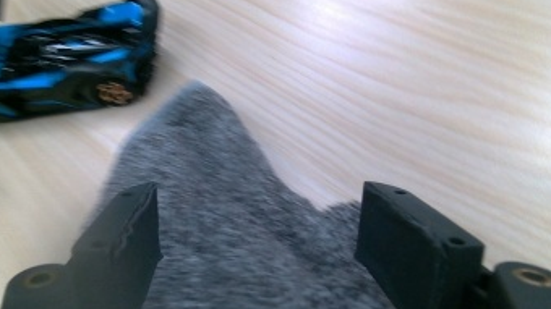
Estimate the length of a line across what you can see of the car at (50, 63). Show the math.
Actual span ≈ 5.6 cm
Opposite edges: (41, 21), (62, 111)
Apparent span = √((62 − 41)² + (111 − 21)²) = 92 px
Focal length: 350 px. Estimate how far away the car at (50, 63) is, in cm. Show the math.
Depth = focal length × actual span / apparent span = 350 × 5.6 / 92 = 21.3 cm
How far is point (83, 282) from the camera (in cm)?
6.6
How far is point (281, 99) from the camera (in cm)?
19.6
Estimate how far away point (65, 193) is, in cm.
18.3
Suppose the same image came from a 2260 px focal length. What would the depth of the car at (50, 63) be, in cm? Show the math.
Depth = focal length × actual span / apparent span = 2260 × 5.6 / 92 = 137.6 cm
